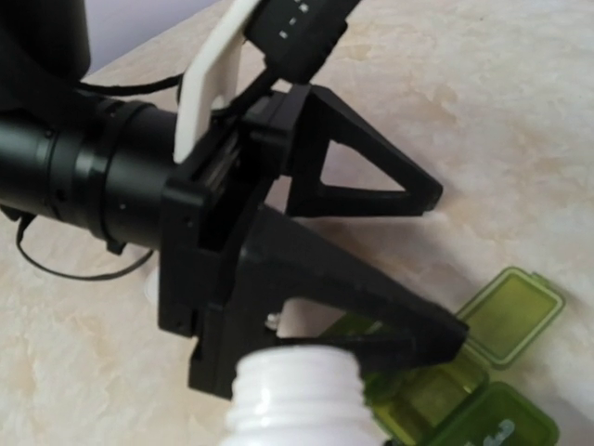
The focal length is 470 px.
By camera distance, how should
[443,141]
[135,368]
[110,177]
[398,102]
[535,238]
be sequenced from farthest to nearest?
[398,102] > [443,141] > [135,368] > [535,238] > [110,177]

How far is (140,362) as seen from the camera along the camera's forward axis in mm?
229

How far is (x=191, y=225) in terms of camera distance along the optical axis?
0.136 metres

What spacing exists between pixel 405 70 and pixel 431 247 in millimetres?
176

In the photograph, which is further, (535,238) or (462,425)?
(535,238)

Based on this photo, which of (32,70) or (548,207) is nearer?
(32,70)

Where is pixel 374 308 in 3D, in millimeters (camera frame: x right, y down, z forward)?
(23, 24, 133)

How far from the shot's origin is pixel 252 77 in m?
0.412

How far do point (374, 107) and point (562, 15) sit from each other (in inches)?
7.31

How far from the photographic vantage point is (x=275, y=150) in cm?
17.5

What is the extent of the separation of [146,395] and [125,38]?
564mm

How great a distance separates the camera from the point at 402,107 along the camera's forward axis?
0.310m

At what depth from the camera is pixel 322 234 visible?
251mm

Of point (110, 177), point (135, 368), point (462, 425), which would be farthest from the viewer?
point (135, 368)

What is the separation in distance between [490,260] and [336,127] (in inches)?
3.69

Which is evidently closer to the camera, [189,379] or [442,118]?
[189,379]

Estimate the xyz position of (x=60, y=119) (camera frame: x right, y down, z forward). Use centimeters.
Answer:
(-8.5, -3.8, 16.1)

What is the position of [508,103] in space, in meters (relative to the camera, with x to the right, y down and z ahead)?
(0.136, -0.076, 0.279)

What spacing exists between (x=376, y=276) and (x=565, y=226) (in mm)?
126

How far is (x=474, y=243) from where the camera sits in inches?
8.49

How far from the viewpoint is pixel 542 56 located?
0.304m

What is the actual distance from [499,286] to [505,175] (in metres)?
0.087

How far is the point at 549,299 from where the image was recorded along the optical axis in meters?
0.165
